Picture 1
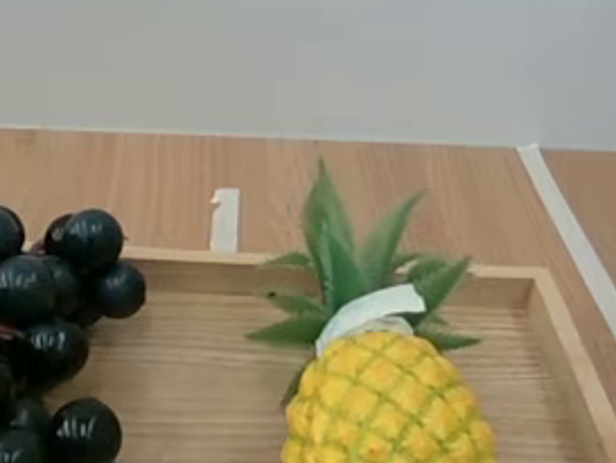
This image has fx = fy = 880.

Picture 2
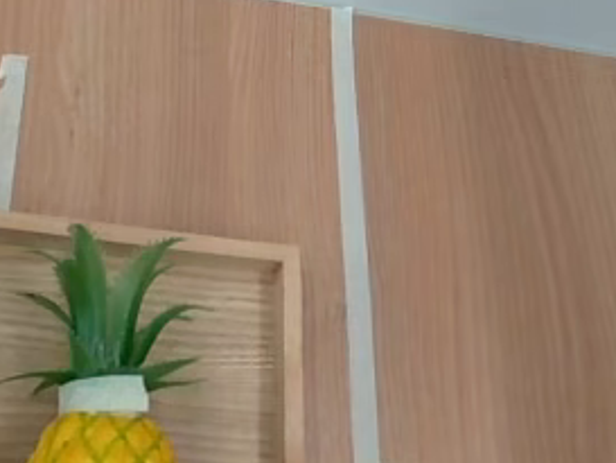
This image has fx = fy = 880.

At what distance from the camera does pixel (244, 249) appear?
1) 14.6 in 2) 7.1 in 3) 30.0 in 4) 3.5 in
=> 1
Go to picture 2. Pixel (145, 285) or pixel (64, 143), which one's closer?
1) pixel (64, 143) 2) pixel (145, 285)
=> 2
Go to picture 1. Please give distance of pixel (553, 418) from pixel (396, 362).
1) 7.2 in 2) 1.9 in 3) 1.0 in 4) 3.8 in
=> 4
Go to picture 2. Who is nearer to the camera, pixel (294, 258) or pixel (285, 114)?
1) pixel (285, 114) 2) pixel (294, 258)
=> 2
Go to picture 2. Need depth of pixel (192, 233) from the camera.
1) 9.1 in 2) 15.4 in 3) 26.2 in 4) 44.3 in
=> 2
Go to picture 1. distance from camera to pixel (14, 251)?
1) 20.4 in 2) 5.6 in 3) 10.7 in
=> 3
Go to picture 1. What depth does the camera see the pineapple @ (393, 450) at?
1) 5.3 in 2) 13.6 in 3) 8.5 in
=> 3
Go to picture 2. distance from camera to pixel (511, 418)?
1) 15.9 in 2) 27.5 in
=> 1
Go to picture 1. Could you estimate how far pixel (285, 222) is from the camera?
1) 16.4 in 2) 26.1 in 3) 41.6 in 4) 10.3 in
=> 1
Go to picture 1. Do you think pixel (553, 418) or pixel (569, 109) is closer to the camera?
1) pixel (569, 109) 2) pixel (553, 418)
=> 2
